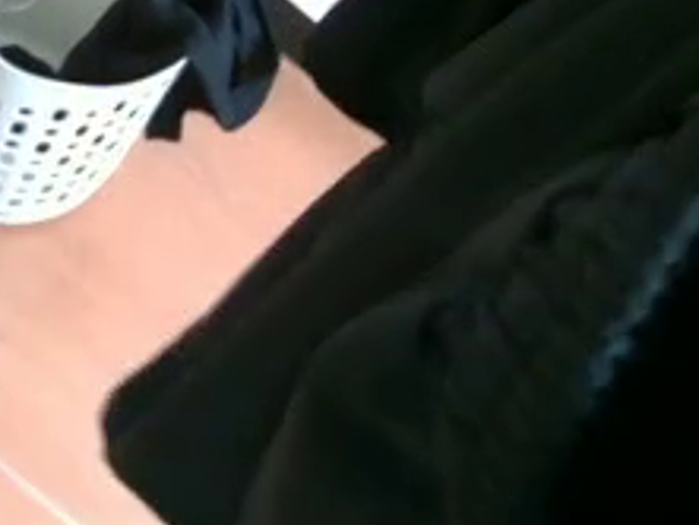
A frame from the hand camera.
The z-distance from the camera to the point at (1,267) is 1.23m.
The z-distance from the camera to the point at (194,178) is 1.46m.
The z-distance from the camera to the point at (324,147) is 1.62m.
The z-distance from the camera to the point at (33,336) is 1.20m.
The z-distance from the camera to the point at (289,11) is 1.65m.
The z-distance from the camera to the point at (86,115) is 1.06m.
